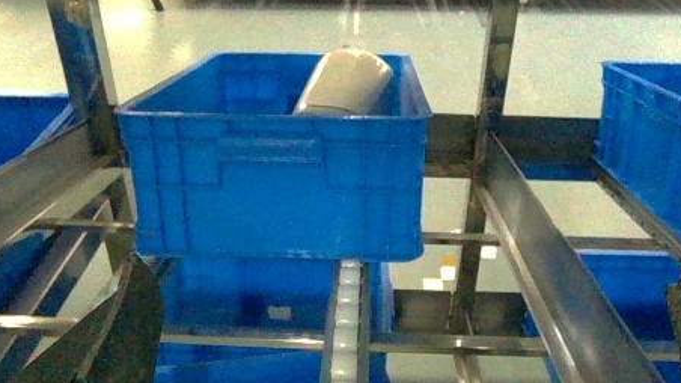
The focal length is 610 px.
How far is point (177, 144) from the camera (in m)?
0.615
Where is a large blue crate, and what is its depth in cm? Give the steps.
Pixel: (240, 178)
Edge pixels: (128, 154), (423, 159)
Apparent size = sqrt((423 - 128)**2 + (159 - 154)**2) = 295 px
Actual size ~ 30.2 cm
Depth = focal length * actual size / apparent size = 610 * 30.2 / 295 = 62.4 cm
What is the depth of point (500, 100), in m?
0.980
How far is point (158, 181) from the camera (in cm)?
63.1
